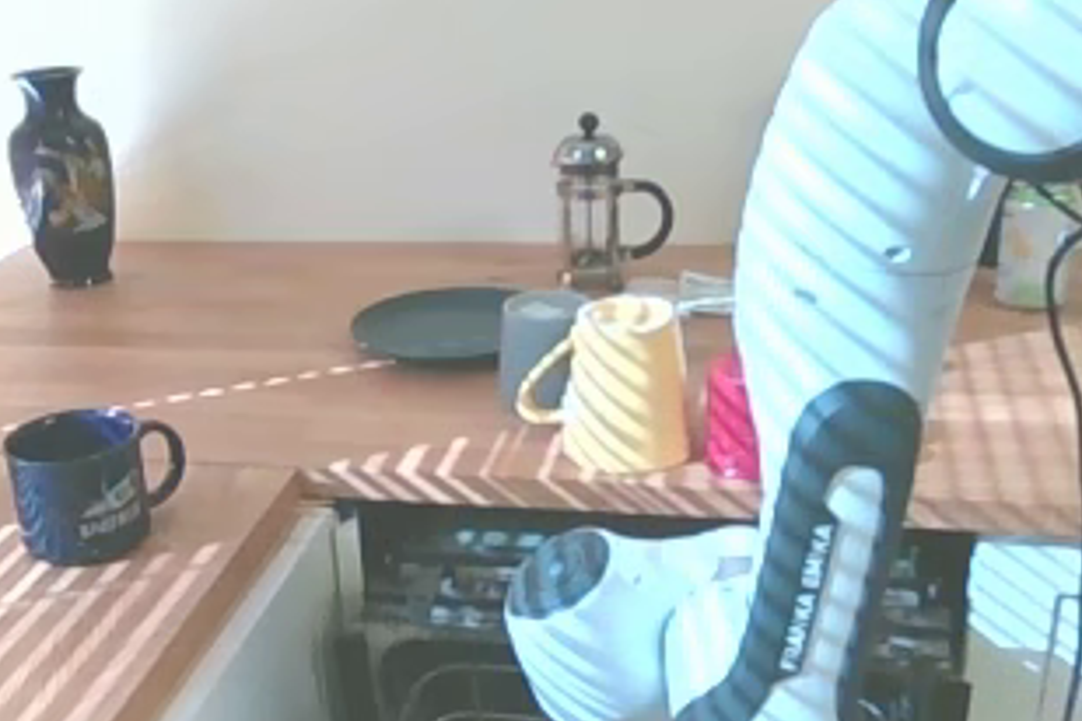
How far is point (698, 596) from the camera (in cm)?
77.7
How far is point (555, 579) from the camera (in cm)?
78.8
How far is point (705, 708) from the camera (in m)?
0.707
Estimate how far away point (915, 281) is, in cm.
62.4
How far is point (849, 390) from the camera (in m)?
0.632
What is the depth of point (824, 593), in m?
0.662
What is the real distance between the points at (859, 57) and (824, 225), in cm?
7.3
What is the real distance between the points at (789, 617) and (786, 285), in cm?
16.0
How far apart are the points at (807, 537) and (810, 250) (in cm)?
13.4
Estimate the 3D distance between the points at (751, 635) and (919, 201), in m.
0.221
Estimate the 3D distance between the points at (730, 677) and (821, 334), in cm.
18.0
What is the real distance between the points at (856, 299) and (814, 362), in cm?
3.4
